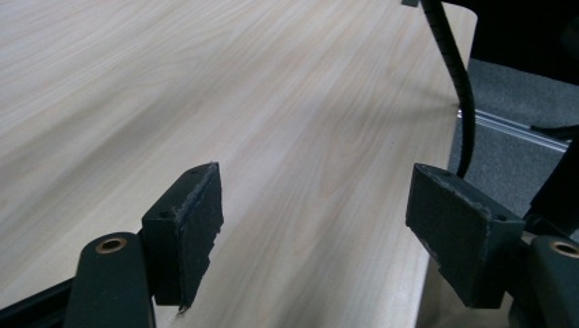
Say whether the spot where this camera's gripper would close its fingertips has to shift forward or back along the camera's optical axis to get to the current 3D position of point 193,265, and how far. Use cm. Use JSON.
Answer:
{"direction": "back", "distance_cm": 3.8}

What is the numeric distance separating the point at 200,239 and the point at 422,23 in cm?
37.1

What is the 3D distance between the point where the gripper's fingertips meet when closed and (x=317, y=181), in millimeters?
85

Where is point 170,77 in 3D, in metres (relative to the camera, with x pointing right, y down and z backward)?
(-0.105, -0.077, -0.260)

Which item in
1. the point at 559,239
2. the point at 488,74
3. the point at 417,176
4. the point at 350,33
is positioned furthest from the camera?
the point at 488,74

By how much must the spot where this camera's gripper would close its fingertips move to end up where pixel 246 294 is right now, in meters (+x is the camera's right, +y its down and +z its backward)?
(-0.032, 0.059, -0.038)

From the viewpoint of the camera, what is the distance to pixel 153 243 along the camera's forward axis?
68mm

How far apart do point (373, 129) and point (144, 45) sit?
233 millimetres

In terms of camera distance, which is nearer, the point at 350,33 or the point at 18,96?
the point at 18,96

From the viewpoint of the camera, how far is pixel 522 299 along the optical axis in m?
0.065

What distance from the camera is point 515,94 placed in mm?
1311

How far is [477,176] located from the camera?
1.016 metres

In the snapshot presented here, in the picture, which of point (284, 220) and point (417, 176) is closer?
point (417, 176)

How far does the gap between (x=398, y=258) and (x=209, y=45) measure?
0.255m

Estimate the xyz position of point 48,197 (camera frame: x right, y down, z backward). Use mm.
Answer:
(-148, 20, -181)

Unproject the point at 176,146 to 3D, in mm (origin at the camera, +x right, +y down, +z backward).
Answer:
(-80, -12, -210)

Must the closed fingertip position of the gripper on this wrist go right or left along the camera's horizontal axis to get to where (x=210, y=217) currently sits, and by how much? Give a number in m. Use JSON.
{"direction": "left", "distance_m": 0.033}

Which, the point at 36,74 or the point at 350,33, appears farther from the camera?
the point at 350,33

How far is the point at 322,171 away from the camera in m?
0.203

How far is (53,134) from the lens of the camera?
0.212 meters

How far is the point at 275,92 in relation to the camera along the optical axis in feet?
0.832

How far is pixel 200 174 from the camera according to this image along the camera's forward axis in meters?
0.091

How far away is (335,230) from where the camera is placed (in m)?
0.176

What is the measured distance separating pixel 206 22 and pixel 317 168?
0.225m

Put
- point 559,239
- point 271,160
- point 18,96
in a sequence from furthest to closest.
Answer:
1. point 18,96
2. point 271,160
3. point 559,239

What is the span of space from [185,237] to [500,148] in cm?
131.8

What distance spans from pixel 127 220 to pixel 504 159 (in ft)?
4.116
